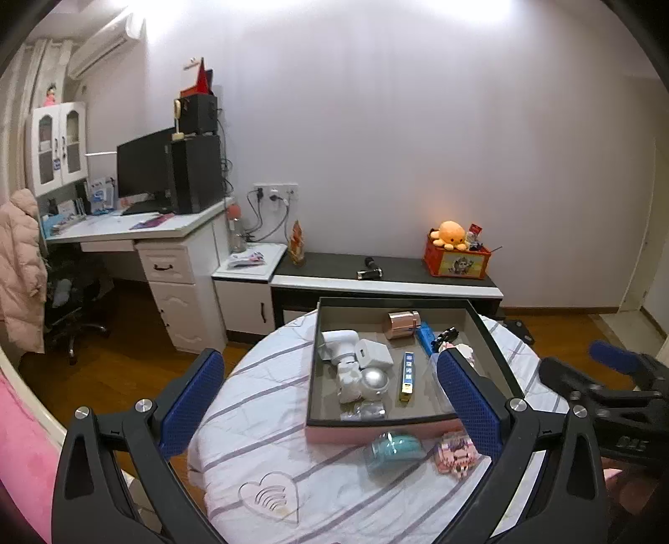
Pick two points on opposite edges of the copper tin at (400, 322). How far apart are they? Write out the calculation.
Physical size ~ 4.5 cm
Edge pixels: (399, 311), (403, 338)
Apparent size = sqrt((403 - 399)**2 + (338 - 311)**2) = 27 px
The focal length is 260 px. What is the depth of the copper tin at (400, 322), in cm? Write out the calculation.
Depth = focal length * physical size / apparent size = 260 * 4.5 / 27 = 43.3 cm
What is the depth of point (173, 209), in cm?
106.1
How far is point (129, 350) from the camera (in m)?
1.201
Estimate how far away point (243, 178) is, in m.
1.305
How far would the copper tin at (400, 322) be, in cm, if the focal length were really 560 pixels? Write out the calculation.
Depth = focal length * physical size / apparent size = 560 * 4.5 / 27 = 93.3 cm
